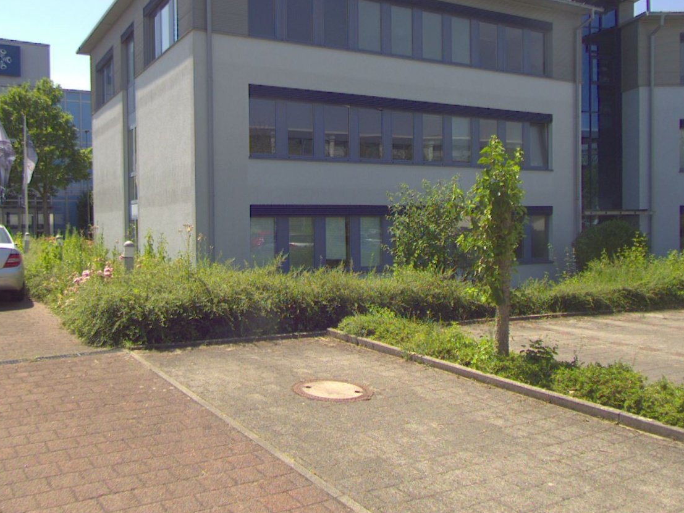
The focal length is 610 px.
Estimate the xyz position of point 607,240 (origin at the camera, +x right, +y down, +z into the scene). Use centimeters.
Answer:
(853, -53, 2158)

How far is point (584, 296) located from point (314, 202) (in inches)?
313

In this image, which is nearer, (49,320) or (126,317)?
(126,317)

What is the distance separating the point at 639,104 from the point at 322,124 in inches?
559

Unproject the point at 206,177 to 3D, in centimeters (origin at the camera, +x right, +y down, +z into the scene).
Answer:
(-357, -202, 1581)

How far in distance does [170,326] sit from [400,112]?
14.0 m

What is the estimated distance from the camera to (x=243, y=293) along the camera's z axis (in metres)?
8.05

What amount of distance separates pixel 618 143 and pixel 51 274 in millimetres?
23270

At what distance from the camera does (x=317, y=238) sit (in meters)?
18.0

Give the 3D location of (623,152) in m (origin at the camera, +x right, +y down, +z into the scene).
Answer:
(10.98, -3.99, 26.12)

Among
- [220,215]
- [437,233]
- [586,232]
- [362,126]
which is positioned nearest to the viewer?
[437,233]

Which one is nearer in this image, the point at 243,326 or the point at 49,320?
the point at 243,326

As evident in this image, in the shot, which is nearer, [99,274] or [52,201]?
[99,274]

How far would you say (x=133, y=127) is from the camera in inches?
833

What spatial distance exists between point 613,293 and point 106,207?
1934 cm

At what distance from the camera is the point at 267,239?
17.1 meters

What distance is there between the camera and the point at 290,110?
17.5 m

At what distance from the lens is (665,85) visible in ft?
82.8

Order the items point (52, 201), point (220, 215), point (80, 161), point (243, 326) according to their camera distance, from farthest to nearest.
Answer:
1. point (52, 201)
2. point (80, 161)
3. point (220, 215)
4. point (243, 326)

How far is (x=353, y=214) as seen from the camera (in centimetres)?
1871

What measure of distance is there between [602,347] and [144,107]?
15784 millimetres

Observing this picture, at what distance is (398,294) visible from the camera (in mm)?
9572

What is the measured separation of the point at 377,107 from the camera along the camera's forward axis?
1921cm
